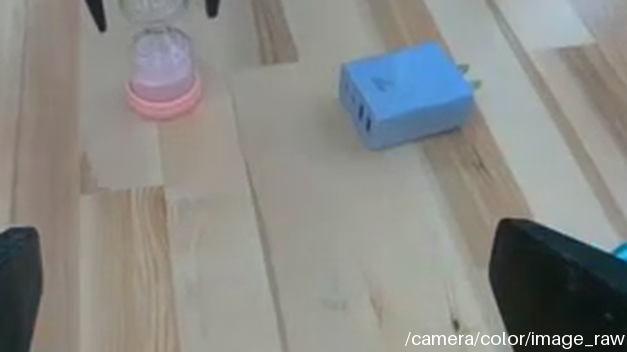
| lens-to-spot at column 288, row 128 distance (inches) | 15.8 |
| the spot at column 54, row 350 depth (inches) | 12.3 |
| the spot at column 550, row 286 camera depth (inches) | 3.9 |
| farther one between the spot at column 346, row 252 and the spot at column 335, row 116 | spot at column 335, row 116 |
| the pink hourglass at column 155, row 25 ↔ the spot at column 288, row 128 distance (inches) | 3.6 |
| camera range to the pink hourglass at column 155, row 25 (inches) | 14.2 |
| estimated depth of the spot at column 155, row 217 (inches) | 14.1 |
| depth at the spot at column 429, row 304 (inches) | 13.3 |
